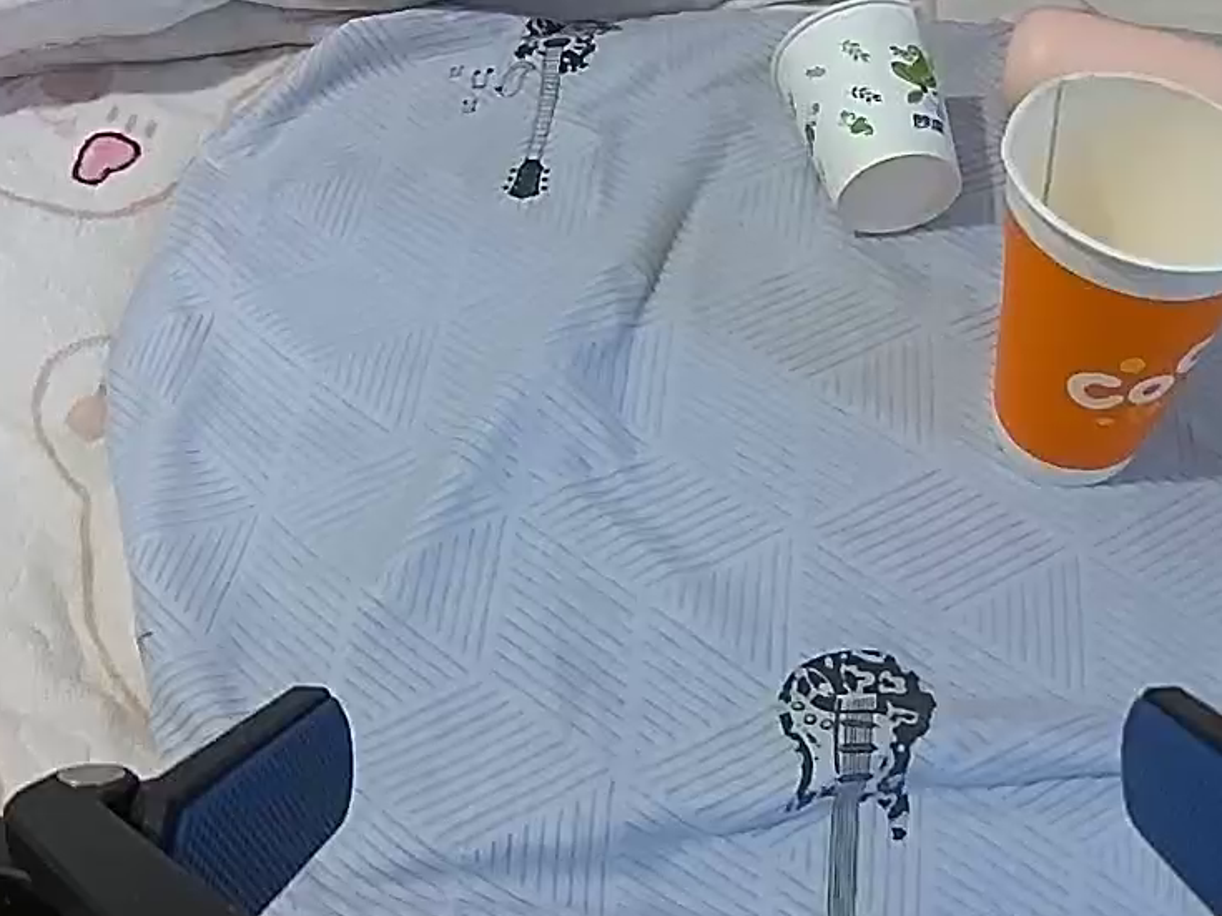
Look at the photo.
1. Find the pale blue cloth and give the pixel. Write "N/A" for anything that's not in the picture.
column 544, row 467
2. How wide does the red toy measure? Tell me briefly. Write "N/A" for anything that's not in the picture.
N/A
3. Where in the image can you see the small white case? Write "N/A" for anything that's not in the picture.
N/A
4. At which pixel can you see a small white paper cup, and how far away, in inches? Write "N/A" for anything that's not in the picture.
column 872, row 130, 19.0 inches
